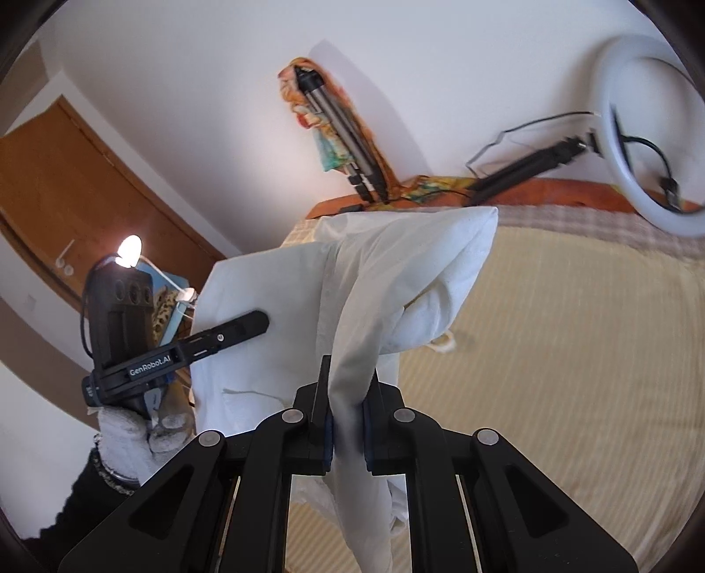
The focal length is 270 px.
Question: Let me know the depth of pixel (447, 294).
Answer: 11 cm.

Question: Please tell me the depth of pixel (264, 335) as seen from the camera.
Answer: 20 cm.

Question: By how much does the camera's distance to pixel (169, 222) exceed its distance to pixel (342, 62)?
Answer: 112 cm.

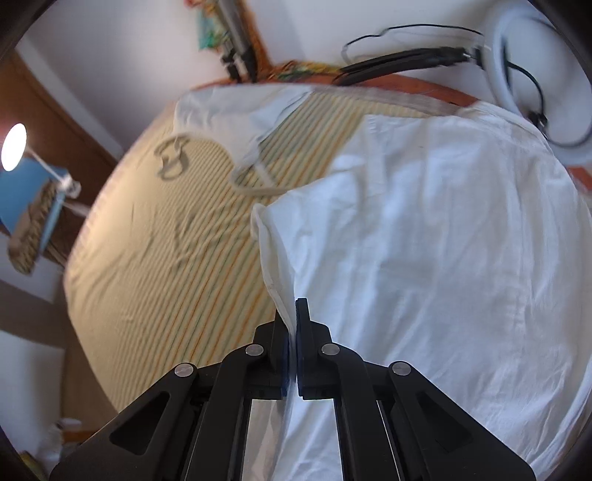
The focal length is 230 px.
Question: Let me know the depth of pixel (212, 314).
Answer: 19 cm.

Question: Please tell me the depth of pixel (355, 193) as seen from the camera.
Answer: 18 cm.

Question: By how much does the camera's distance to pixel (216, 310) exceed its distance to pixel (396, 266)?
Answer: 3 cm.

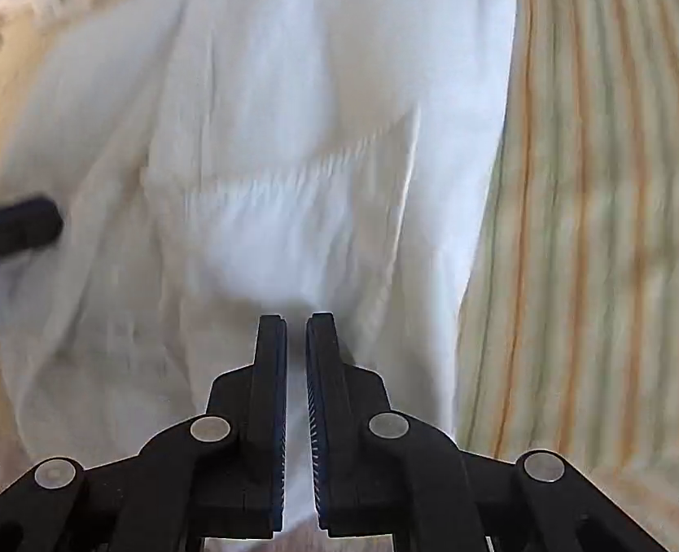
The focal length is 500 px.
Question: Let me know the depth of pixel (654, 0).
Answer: 15 cm.

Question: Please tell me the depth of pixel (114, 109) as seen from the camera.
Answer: 21 cm.

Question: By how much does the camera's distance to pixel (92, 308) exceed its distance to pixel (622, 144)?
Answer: 4 cm.

